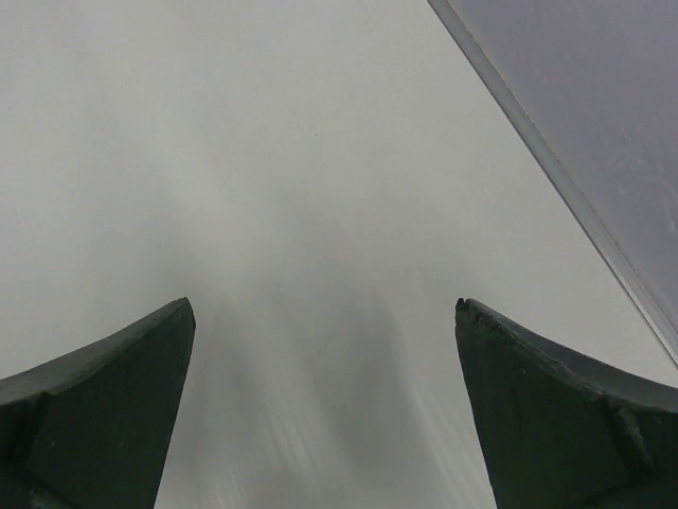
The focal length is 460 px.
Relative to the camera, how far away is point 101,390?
0.088 metres

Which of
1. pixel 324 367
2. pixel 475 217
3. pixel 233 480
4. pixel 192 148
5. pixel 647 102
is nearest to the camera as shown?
pixel 233 480

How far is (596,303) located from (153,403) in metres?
0.209

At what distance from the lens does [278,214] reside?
20.4cm

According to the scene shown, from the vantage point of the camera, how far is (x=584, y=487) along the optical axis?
2.97 inches

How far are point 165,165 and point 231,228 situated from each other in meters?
0.041

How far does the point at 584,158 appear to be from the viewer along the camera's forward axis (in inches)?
12.06

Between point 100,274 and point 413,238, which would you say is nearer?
point 100,274

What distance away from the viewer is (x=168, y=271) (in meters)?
0.182

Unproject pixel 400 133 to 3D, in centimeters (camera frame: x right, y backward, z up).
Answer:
(3.2, -24.0, 6.3)

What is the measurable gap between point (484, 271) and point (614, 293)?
0.073 metres

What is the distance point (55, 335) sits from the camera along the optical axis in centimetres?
16.3

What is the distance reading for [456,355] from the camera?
199 mm

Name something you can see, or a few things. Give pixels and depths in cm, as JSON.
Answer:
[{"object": "side wall", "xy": [644, 127], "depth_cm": 27.1}]

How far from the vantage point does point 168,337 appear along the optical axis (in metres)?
0.124

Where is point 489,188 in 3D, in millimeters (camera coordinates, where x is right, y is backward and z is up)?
(79, -240, 35)

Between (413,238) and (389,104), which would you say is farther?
(389,104)

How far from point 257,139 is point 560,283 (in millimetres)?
164
